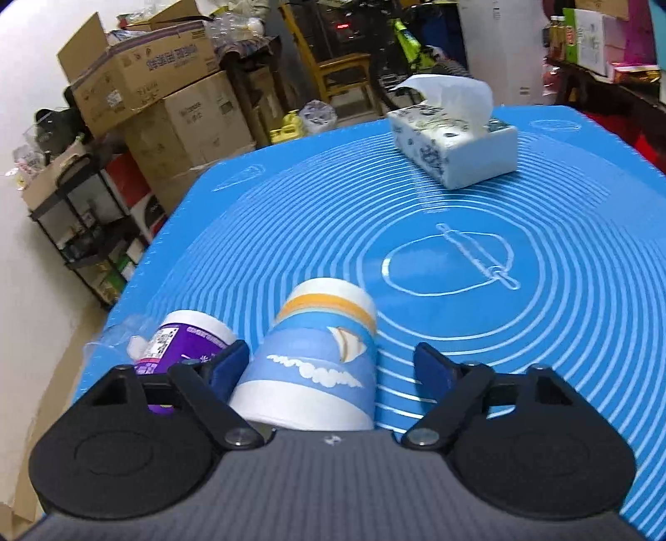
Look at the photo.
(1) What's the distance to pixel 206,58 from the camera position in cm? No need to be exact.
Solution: 85cm
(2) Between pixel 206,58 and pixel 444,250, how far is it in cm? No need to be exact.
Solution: 111cm
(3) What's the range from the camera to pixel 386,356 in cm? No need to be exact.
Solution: 17cm
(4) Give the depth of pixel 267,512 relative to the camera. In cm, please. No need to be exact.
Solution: 4cm
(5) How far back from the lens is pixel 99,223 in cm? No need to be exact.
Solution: 88cm
